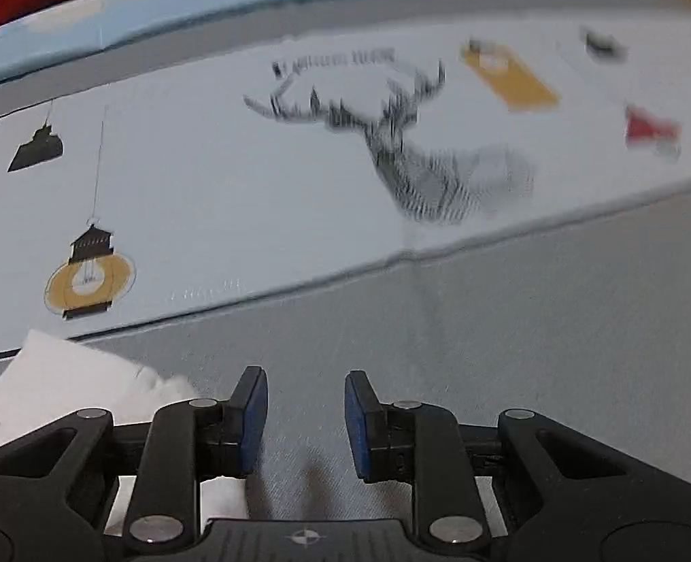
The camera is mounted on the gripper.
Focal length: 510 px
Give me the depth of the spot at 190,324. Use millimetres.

280 millimetres.

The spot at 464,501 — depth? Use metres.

About 0.066 metres from the camera.

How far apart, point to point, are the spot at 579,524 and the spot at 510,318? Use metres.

Estimated: 0.232 metres.

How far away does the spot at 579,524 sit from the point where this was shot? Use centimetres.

The depth is 5.7 centimetres.

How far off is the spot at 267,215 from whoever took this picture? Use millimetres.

334 millimetres from the camera.

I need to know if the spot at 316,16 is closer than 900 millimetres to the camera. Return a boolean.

true

